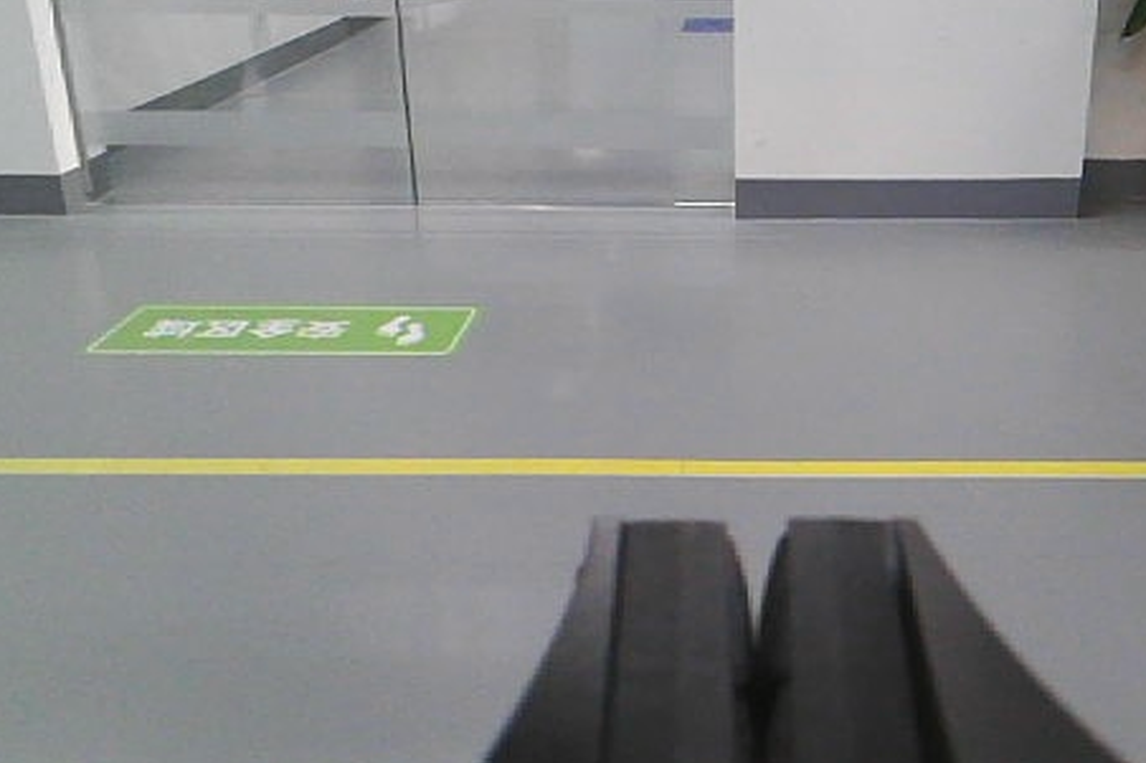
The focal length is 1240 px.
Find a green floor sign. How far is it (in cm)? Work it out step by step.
Location: (160, 325)
Endpoints: (113, 328), (462, 332)
Span in pixels = sqrt((462 - 113)^2 + (332 - 328)^2) = 349 px
True span: about 74.7 cm
Depth = focal length * true span / span in pixels = 1240 * 74.7 / 349 = 265.4 cm
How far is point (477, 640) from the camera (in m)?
1.641
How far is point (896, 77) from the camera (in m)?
3.311
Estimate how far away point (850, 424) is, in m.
2.233
